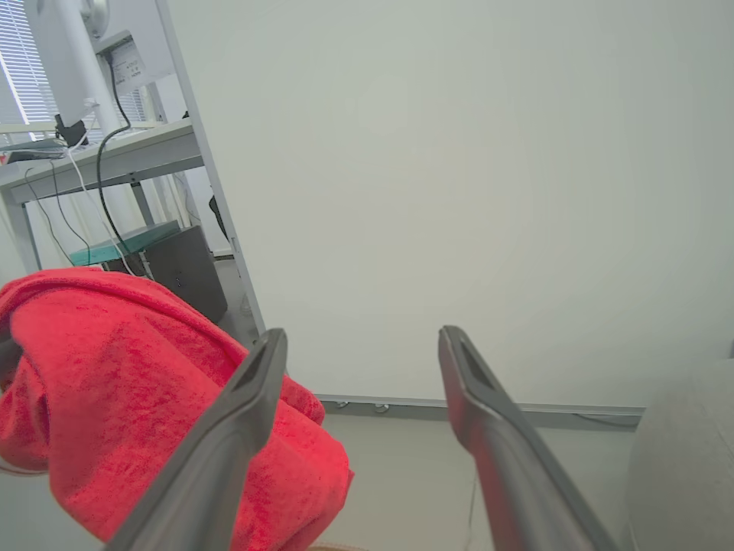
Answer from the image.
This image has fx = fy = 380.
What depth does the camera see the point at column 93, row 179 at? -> 102.7 centimetres
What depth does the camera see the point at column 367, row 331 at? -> 83.4 centimetres
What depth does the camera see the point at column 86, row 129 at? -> 115.4 centimetres
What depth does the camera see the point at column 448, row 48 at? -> 61.3 centimetres
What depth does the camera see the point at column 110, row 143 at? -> 92.0 centimetres
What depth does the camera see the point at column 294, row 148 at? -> 73.9 centimetres
